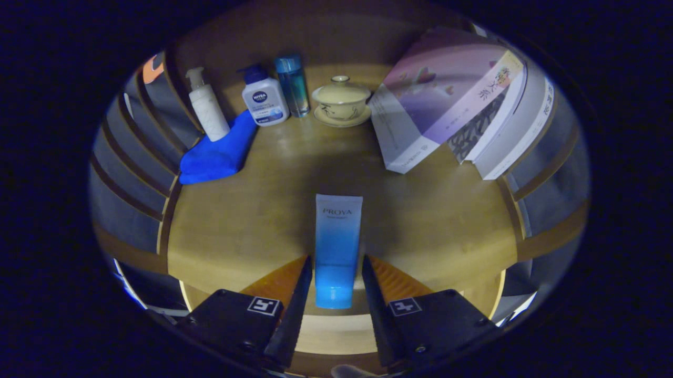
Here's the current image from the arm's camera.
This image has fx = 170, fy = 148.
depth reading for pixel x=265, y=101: 0.20 m
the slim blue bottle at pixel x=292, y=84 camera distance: 0.19 m
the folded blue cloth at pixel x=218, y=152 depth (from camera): 0.20 m
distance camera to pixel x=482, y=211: 0.15 m
